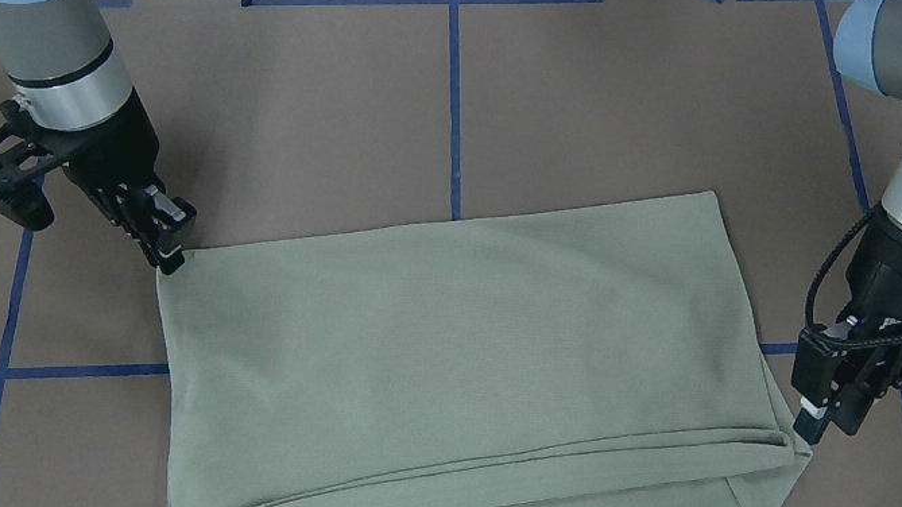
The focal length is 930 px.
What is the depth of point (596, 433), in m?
0.801
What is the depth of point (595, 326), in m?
0.836
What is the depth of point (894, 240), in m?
0.611
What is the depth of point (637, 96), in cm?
95.9
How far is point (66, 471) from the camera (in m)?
0.780
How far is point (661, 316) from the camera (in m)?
0.827
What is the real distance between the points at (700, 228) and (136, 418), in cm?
52.8
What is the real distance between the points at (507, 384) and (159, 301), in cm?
31.9
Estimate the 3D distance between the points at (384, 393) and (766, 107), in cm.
48.6
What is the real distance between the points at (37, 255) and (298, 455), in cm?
31.4
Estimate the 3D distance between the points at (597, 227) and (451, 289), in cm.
15.3
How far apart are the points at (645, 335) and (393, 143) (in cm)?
31.3
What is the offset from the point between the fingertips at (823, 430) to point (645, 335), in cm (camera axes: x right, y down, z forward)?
-12.1, -6.1, 11.2
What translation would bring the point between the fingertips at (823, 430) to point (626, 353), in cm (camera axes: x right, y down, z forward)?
-13.8, -4.5, 11.2
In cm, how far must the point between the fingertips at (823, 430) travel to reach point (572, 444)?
20.8
